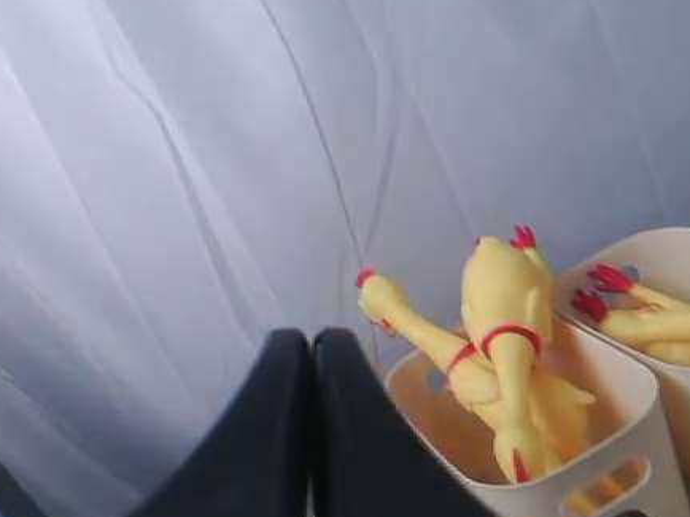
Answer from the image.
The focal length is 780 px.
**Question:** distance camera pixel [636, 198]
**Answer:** approx. 41.3 in

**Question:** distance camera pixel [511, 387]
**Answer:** approx. 27.0 in

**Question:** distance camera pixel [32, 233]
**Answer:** approx. 35.1 in

